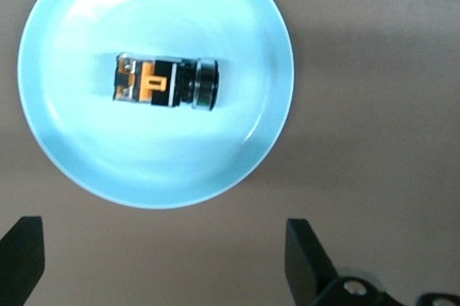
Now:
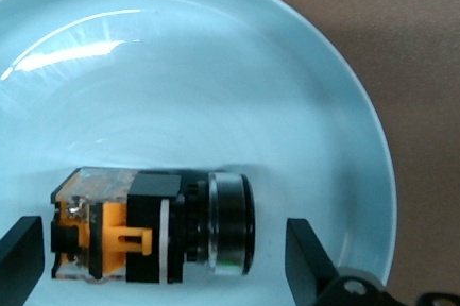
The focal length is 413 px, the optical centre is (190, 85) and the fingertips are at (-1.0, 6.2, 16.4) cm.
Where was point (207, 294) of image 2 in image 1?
[191, 116]
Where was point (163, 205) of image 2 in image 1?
[173, 66]
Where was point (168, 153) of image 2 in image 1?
[174, 47]
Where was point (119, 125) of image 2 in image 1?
[148, 29]
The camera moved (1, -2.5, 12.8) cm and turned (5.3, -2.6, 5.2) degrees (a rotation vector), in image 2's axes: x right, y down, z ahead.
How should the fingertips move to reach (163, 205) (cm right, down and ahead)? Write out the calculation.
In image 1: (173, 66)
Lens distortion: small
Corrected for the turn = (173, 66) rotated by (-5.3, 2.6, -5.2) degrees = (192, 105)
Disparity in y = 105 - 205 = -100 px
Pixels from centre = 105 - 85 = 20 px
Depth = (focal length * move down - pixels from centre * move ahead) / disparity = (413 * (-2.5) - 20 * 12.8) / (-100) = (-1032.5 - 256) / (-100) = -1288.5 / (-100) = 12.9 cm
Right of the camera = (x - centre x) * depth / focal length = (163 - 190) * 12.9 / 413 = -0.8 cm
Down from the camera = (y - centre y) * depth / focal length = (205 - 85) * 12.9 / 413 = 3.7 cm
Offset = (right, down, depth) - fingertips = (-0.8, 3.7, 12.9) - (-1.0, 6.2, 16.4) = (0.2, -2.5, -3.5) cm
Between the fingers? no
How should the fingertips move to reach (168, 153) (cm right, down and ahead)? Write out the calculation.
In image 1: (174, 47)
Lens distortion: small
Corrected for the turn = (174, 47) rotated by (-5.3, 2.6, -5.2) degrees = (191, 86)
Disparity in y = 86 - 153 = -67 px
Pixels from centre = 86 - 85 = 1 px
Depth = (focal length * move down - pixels from centre * move ahead) / disparity = (413 * (-2.5) - 1 * 12.8) / (-67) = (-1032.5 - 12.8) / (-67) = -1045.3 / (-67) = 15.6 cm
Right of the camera = (x - centre x) * depth / focal length = (168 - 190) * 15.6 / 413 = -0.8 cm
Down from the camera = (y - centre y) * depth / focal length = (153 - 85) * 15.6 / 413 = 2.6 cm
Offset = (right, down, depth) - fingertips = (-0.8, 2.6, 15.6) - (-1.0, 6.2, 16.4) = (0.2, -3.6, -0.8) cm
Between the fingers? no
